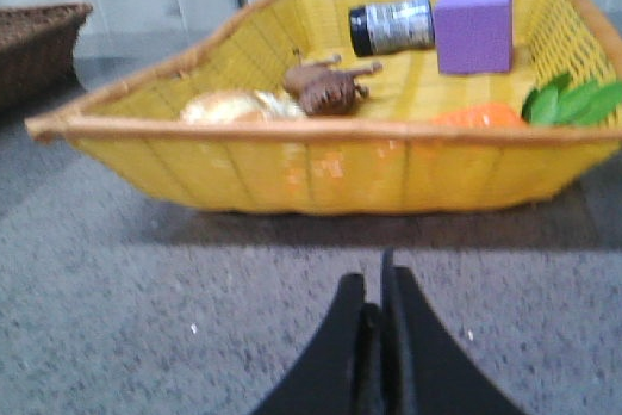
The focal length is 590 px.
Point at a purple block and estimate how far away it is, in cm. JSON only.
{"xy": [472, 14], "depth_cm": 47.7}
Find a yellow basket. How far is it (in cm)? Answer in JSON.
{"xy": [379, 160], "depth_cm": 26.0}
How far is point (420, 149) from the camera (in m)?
0.25
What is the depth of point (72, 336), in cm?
25.5
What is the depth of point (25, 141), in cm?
47.1
